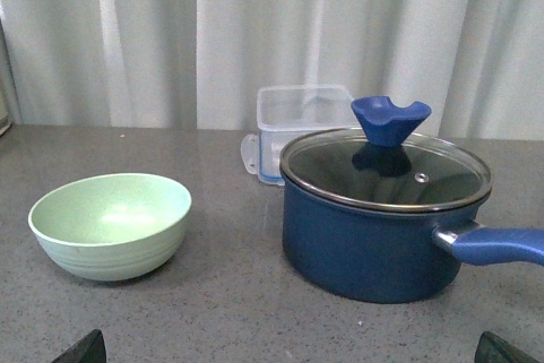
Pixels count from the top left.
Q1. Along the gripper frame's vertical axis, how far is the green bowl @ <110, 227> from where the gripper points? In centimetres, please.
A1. Down by 13.6cm.

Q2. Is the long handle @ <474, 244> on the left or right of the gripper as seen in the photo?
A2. right

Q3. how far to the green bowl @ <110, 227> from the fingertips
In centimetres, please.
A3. 36.2cm.

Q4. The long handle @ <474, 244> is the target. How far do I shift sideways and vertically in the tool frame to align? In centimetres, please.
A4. Right by 14.1cm, down by 7.8cm.

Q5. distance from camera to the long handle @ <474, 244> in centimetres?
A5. Approximately 29.1cm.

